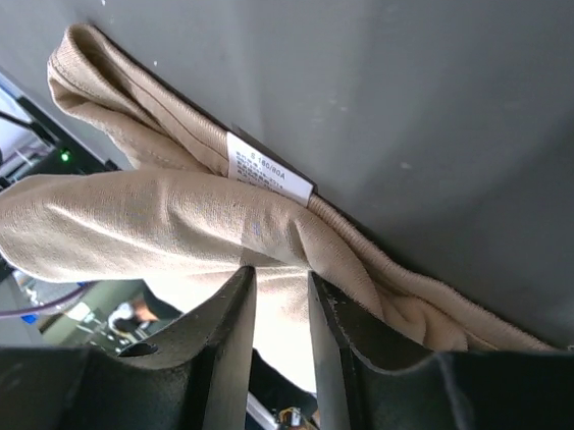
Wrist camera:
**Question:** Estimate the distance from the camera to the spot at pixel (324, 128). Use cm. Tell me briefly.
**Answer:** Somewhere near 8.4 cm.

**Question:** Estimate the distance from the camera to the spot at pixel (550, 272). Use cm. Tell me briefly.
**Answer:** Somewhere near 7.2 cm.

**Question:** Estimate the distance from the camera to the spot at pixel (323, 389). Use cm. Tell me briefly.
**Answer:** Somewhere near 9.7 cm.

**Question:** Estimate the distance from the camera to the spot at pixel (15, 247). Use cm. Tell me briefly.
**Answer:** Somewhere near 16.1 cm.

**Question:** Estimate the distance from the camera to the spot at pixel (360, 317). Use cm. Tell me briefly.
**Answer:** Somewhere near 9.3 cm.

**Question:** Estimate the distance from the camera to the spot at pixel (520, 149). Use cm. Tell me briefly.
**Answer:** Somewhere near 5.5 cm.

